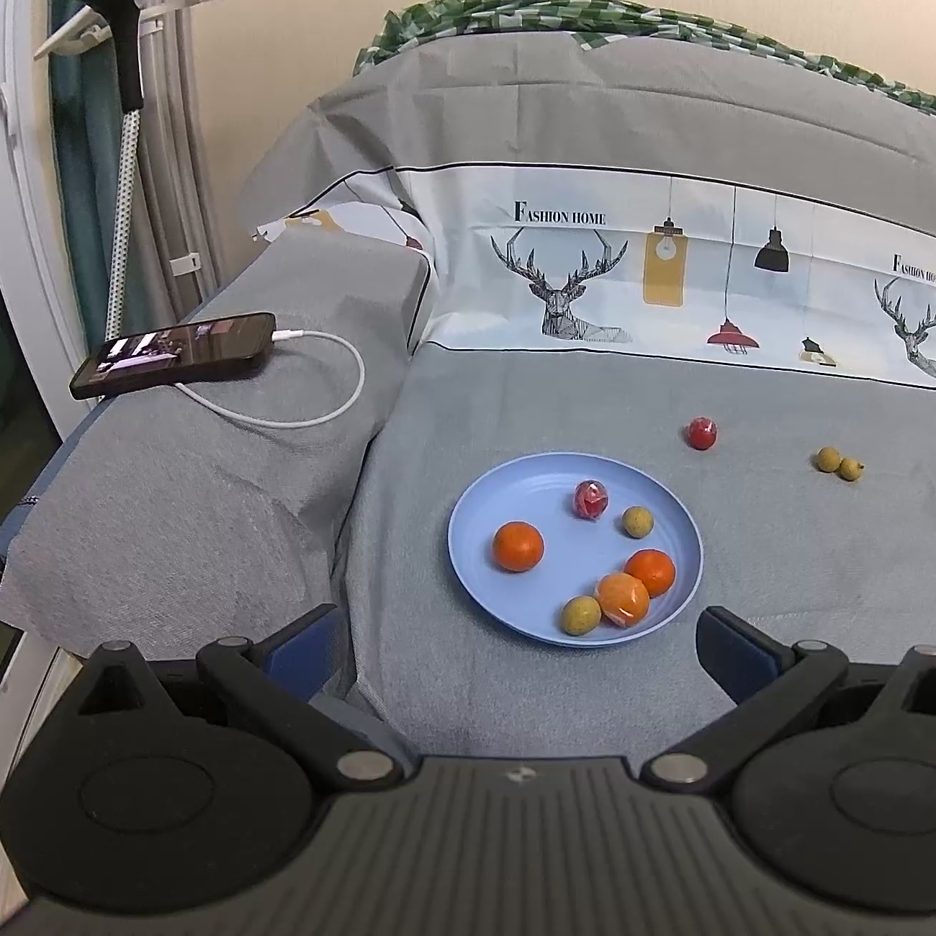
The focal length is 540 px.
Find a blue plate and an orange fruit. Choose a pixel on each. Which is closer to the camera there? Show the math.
Blue plate: pixel (530, 489), depth ≈ 46.8 cm
Orange fruit: pixel (649, 567), depth ≈ 38.6 cm
Compare the depths: 38.6 < 46.8
Answer: orange fruit
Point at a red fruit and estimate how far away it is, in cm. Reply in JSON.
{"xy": [590, 502], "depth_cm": 43.6}
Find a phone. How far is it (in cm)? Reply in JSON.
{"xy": [222, 349], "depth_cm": 31.6}
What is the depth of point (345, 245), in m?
0.504
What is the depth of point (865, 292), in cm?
70.4
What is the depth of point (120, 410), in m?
0.275
